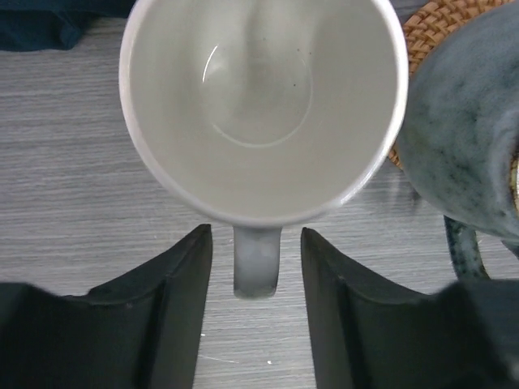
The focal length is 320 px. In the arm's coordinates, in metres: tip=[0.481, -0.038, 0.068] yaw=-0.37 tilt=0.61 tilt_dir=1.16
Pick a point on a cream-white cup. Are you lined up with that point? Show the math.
Cream-white cup: at (263, 105)
Spot straight below the gripper: (255, 231)
Offset right in the image ~ 0.005 m
Offset up in the image ~ 0.058 m
Image right, in the arm's axes = (cos(yaw), sin(yaw)) = (cos(-0.37), sin(-0.37)) = (0.932, -0.362)
Image up, in the arm's axes = (-sin(yaw), cos(yaw)) = (0.362, 0.932)
Move = offset right * image right + offset up * image up = 0.005 * (0.932, -0.362) + 0.058 * (0.362, 0.932) = (0.026, 0.052) m
Goal = tip + move = (0.481, -0.038) + (0.026, 0.052) = (0.507, 0.014) m
Distance to move = sqrt(0.026**2 + 0.052**2) = 0.058 m
Lined up (within 0.02 m)? 0.058 >= 0.02, so no
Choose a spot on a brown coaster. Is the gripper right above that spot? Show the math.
Brown coaster: at (440, 16)
Spot straight below the gripper: (255, 231)
Offset right in the image ~ 0.094 m
Offset up in the image ~ 0.103 m
Image right, in the arm's axes = (cos(yaw), sin(yaw)) = (cos(-0.37), sin(-0.37)) = (0.932, -0.362)
Image up, in the arm's axes = (-sin(yaw), cos(yaw)) = (0.362, 0.932)
Move = offset right * image right + offset up * image up = 0.094 * (0.932, -0.362) + 0.103 * (0.362, 0.932) = (0.125, 0.062) m
Goal = tip + move = (0.481, -0.038) + (0.125, 0.062) = (0.606, 0.024) m
Distance to move = sqrt(0.125**2 + 0.062**2) = 0.140 m
Lined up (within 0.02 m)? 0.140 >= 0.02, so no
